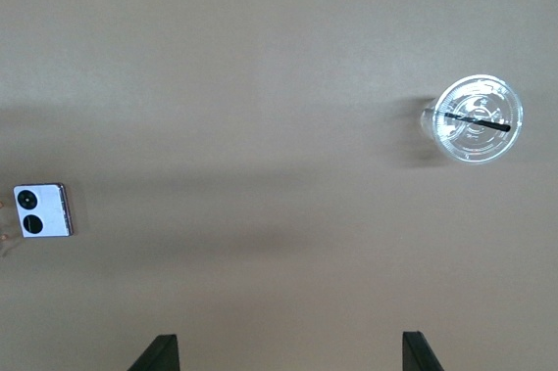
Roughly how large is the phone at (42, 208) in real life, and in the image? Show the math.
True size ≈ 8.4 cm
Edge pixels: (38, 184), (47, 236)
Size in the image = √((47 − 38)² + (236 − 184)²) = 53 px
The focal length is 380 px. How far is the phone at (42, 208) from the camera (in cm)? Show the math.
Depth = focal length × true size ÷ size in the image = 380 × 8.4 ÷ 53 = 60.2 cm
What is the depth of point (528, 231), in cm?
58.4
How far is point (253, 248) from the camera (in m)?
0.608
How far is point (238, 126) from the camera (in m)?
0.568
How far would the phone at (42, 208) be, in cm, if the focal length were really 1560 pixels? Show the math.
Depth = focal length × true size ÷ size in the image = 1560 × 8.4 ÷ 53 = 247.2 cm
